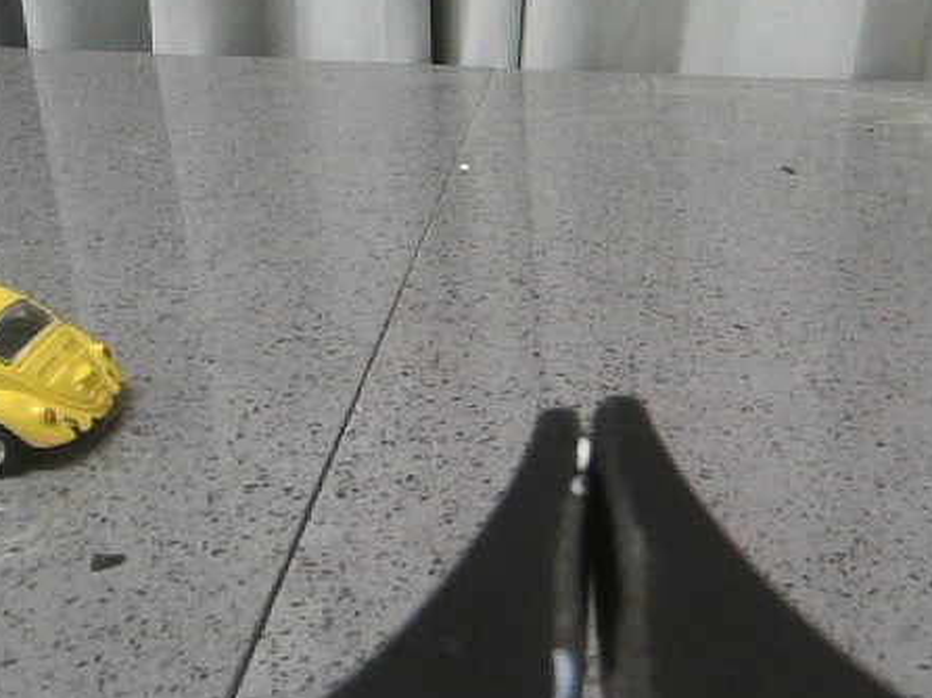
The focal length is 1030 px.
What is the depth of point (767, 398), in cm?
32.0
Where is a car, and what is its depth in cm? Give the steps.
Pixel: (15, 381)
Endpoints: (22, 295), (22, 464)
Apparent size = 464 - 295 = 169 px
Actual size: about 4.6 cm
Depth = focal length * actual size / apparent size = 1030 * 4.6 / 169 = 28.0 cm
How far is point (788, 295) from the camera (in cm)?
38.8
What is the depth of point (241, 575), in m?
0.241
